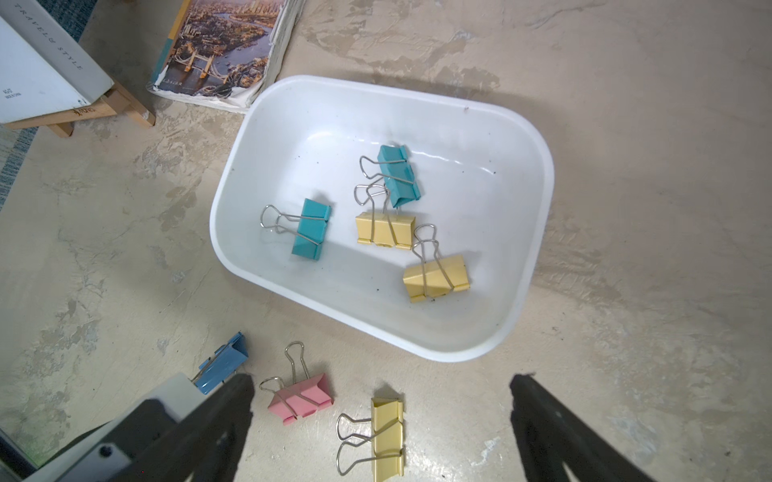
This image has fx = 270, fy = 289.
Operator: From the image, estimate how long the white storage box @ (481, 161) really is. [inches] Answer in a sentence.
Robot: The estimate for the length of the white storage box @ (481, 161) is 9.8 in.
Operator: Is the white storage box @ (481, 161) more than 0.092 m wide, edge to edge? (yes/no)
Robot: yes
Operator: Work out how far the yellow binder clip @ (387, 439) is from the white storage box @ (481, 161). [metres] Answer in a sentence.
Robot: In the real scene, the yellow binder clip @ (387, 439) and the white storage box @ (481, 161) are separated by 0.231 m, point to point.
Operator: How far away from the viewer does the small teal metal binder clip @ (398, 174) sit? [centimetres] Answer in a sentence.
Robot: The small teal metal binder clip @ (398, 174) lies at roughly 25.2 cm from the camera.
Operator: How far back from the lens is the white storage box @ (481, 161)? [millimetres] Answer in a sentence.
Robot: Measured from the camera, the white storage box @ (481, 161) is 242 mm away.
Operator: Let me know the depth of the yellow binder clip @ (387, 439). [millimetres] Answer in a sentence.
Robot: The yellow binder clip @ (387, 439) sits 217 mm from the camera.
